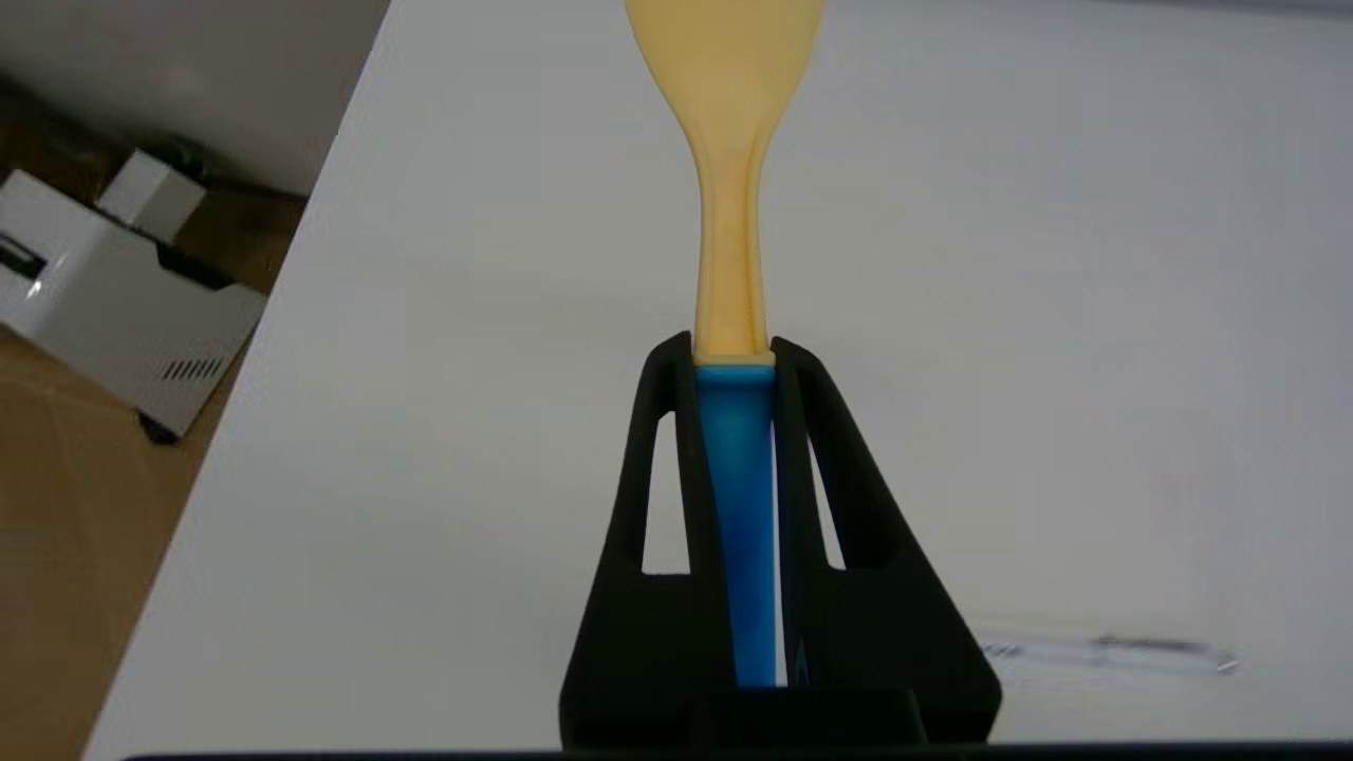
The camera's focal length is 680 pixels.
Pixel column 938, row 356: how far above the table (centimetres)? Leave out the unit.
0.0

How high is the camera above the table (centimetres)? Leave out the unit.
32.8

